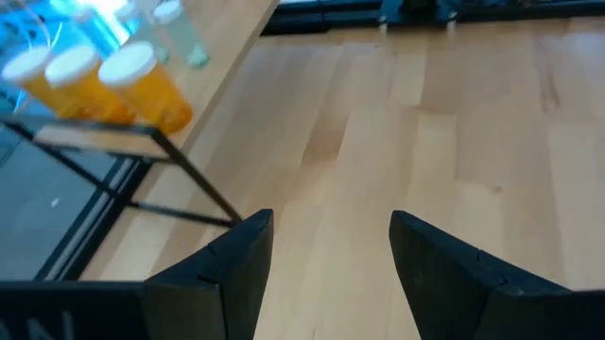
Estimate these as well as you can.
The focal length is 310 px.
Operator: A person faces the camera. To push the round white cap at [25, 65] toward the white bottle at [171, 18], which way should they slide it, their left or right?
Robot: Left
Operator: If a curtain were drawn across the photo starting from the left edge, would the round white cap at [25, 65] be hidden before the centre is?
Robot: Yes
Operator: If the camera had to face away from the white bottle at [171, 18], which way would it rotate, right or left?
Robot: Right
